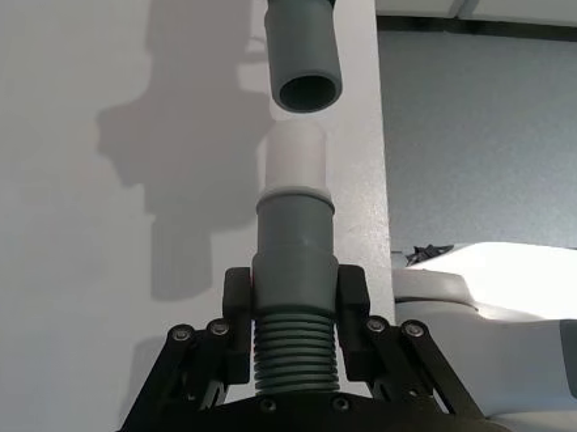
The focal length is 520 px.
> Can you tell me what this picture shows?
A black gripper holds a grey ribbed hose with a pale tubular tip, pointing toward the open end of another grey tube above a light surface with shadows on it.
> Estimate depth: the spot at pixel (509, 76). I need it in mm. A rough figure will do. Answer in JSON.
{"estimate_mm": 1286}
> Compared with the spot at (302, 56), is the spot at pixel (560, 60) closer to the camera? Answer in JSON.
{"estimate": false}
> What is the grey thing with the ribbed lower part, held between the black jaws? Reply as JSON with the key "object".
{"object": "hose with a tubular end fitting"}
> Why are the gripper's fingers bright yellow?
The gripper's fingers aren't yellow; they are black.
